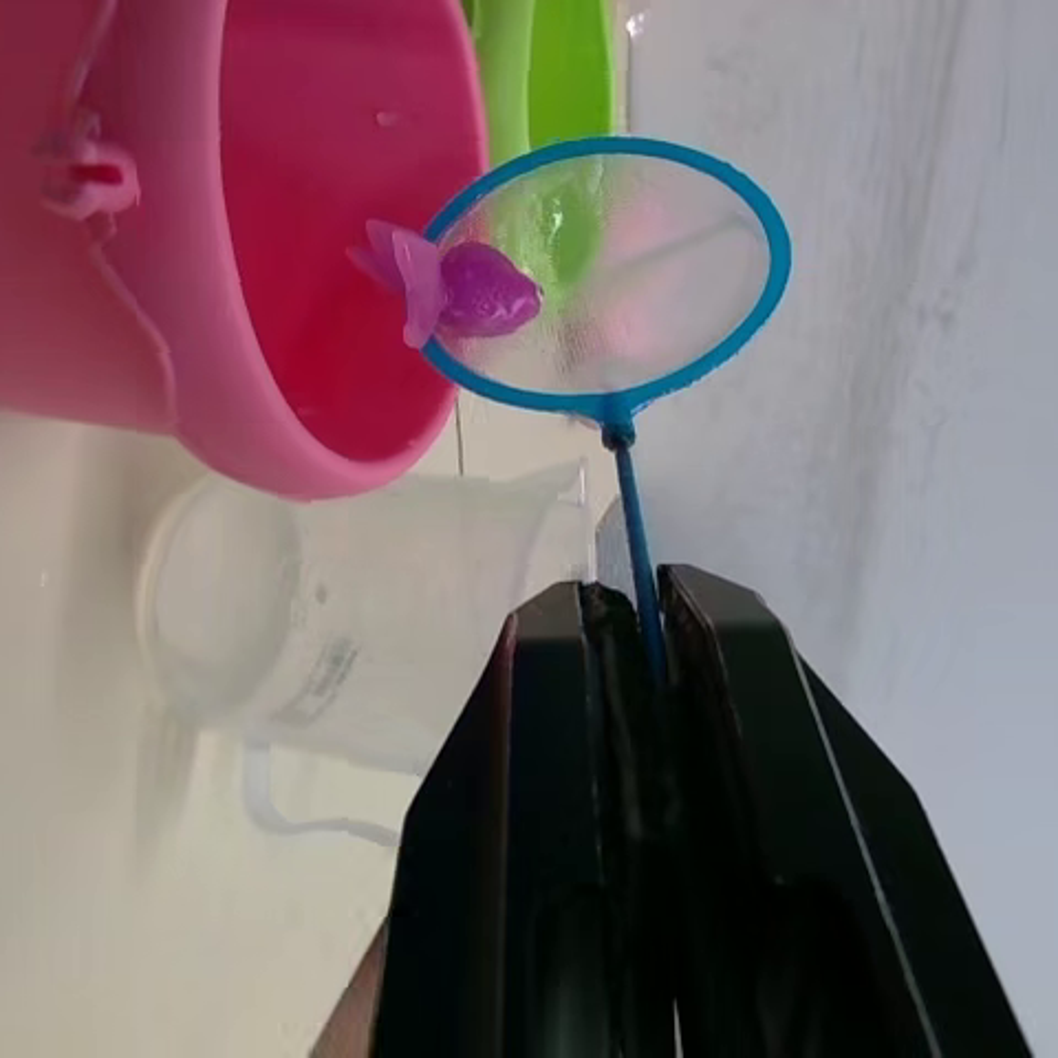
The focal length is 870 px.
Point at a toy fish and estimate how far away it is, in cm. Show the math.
Pixel: (463, 292)
Endpoints: (375, 279), (536, 314)
Apparent size = √((536 - 375)² + (314 - 279)²) = 165 px
True size ≈ 3.1 cm
Depth = focal length · true size / apparent size = 870 · 3.1 / 165 = 16.3 cm
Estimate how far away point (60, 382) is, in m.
0.142
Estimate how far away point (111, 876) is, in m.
0.243
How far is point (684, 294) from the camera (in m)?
0.177
